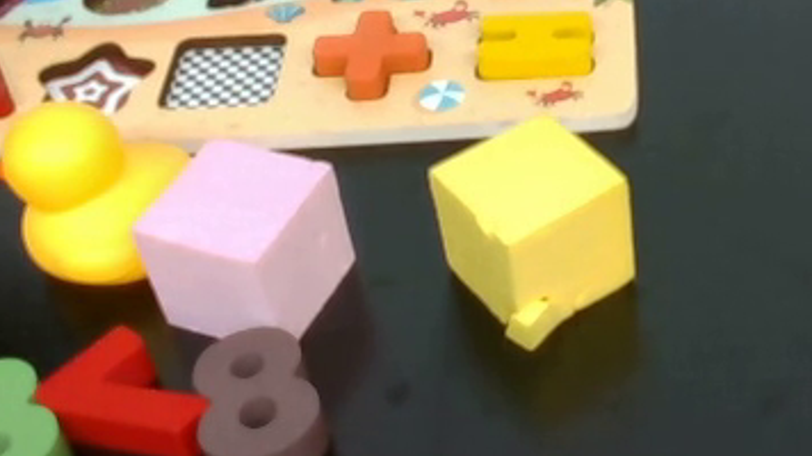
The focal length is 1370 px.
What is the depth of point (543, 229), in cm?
27.2
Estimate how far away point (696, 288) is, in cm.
29.7
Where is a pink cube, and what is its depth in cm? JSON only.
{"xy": [245, 245], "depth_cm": 27.8}
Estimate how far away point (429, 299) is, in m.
0.301
